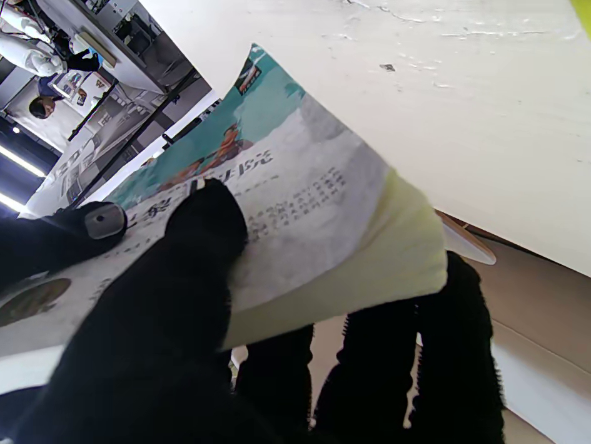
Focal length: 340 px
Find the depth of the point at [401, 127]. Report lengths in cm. about 39.2 cm
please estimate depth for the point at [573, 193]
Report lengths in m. about 0.292 m
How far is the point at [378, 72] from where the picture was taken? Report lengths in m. about 0.340 m
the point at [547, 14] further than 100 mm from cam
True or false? true
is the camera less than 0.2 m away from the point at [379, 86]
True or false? false
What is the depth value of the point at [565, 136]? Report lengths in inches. about 10.0 in
